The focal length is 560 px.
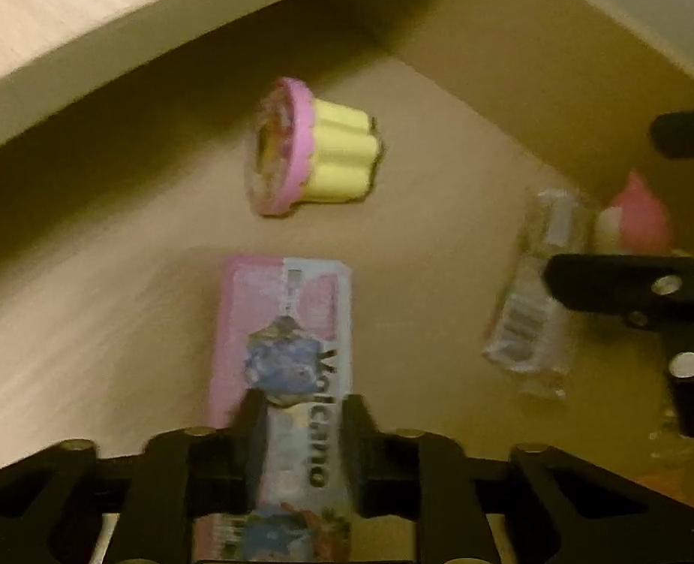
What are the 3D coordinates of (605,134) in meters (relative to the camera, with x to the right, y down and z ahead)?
(0.128, -0.071, 0.246)

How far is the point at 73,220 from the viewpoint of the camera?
206mm

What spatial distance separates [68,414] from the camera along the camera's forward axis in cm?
16.9

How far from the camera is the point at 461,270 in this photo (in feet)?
0.760

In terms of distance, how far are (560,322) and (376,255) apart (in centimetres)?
8.4

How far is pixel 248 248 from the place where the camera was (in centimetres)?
21.6

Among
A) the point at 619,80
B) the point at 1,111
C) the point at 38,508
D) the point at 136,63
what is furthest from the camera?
the point at 619,80

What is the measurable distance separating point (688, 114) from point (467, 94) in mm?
132

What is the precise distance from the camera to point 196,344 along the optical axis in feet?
0.631

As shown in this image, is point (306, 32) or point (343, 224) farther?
point (306, 32)

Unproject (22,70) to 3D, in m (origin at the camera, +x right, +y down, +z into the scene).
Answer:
(-0.063, -0.042, 0.091)

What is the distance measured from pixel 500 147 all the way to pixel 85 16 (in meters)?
0.223

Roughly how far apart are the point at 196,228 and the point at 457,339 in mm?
112

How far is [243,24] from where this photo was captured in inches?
11.34

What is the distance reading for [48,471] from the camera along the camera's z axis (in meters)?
0.078

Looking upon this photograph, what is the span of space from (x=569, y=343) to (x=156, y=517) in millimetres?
195

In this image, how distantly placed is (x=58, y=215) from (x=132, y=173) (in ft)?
0.121

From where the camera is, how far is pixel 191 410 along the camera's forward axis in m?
0.180

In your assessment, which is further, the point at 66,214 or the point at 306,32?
the point at 306,32

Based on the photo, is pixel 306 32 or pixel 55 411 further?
pixel 306 32

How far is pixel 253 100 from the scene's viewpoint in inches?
10.15

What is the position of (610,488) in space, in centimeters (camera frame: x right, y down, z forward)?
(4.2, 3.2, 7.7)

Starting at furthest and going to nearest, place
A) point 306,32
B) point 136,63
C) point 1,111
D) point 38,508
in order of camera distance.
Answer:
point 306,32
point 136,63
point 1,111
point 38,508
